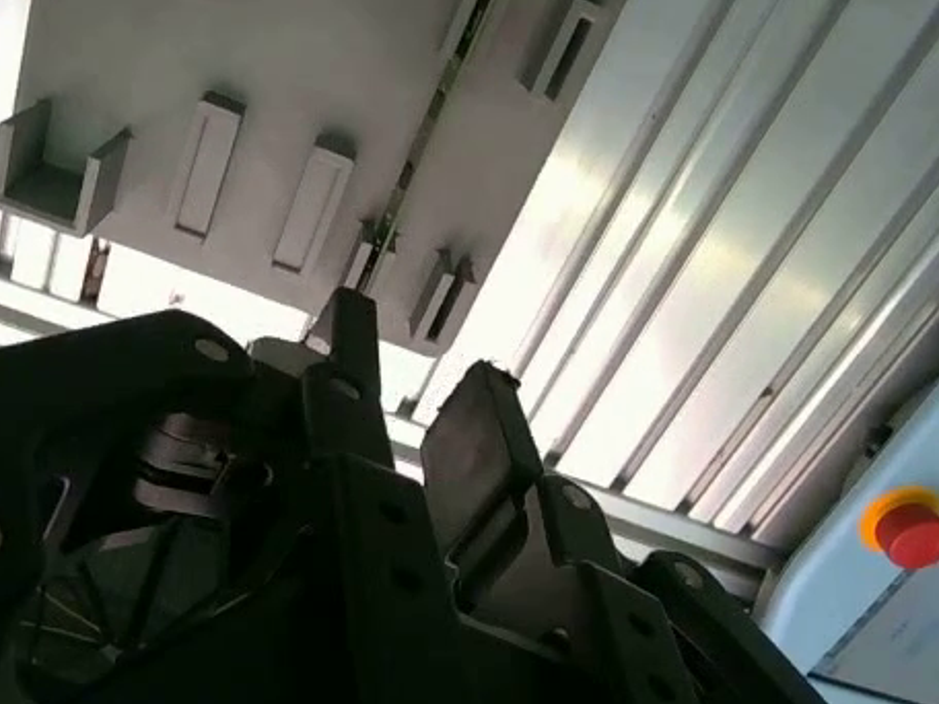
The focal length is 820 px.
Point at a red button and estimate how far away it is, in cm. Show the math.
Position in the image: (913, 534)
Edges: (891, 559), (936, 514)
Size in the image = √((936 − 891)² + (559 − 514)²) = 64 px
Actual size ≈ 2.7 cm
Depth = focal length × actual size ÷ size in the image = 820 × 2.7 ÷ 64 = 34.6 cm
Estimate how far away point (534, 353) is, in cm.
38.6
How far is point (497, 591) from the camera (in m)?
0.118
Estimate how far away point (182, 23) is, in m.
0.306
